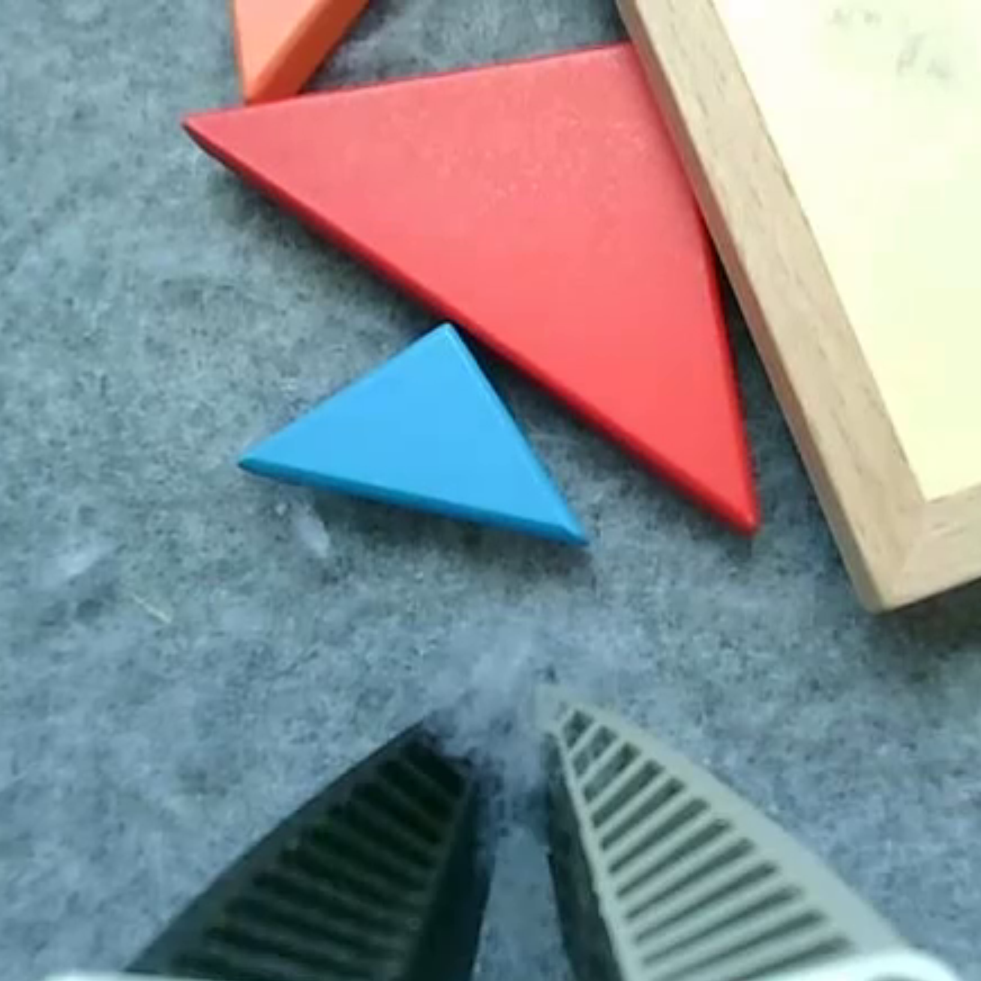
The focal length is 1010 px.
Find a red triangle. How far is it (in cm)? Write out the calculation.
Location: (543, 228)
Edges: (466, 329), (644, 80)
Size in pixels = √((644 - 466)² + (329 - 80)²) = 306 px
Physical size ≈ 4.1 cm
Depth = focal length × physical size / size in pixels = 1010 × 4.1 / 306 = 13.5 cm
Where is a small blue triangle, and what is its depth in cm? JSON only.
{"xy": [417, 435], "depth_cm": 13.2}
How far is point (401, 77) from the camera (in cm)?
14.8
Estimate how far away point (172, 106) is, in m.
0.15
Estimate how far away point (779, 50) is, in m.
0.14
